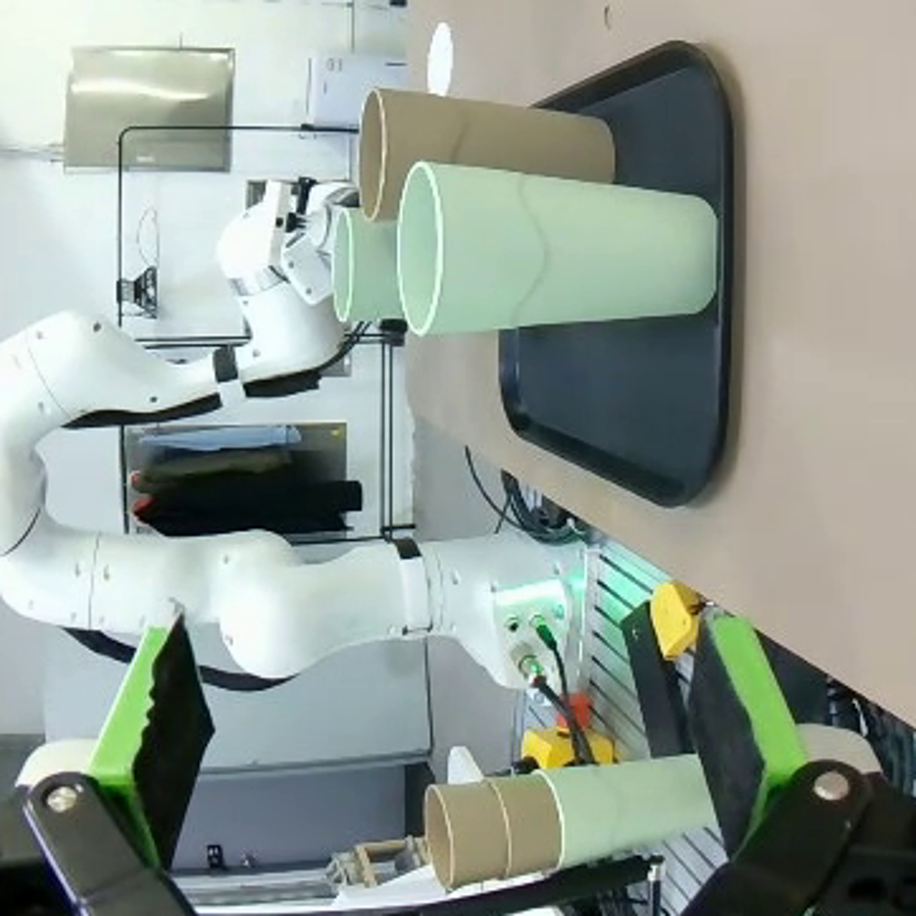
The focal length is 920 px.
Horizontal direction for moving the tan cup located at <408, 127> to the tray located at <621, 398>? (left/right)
Right
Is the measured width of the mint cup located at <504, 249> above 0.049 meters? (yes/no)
Yes
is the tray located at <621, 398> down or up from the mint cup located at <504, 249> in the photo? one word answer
Down
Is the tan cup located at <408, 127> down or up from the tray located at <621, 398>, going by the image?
Up
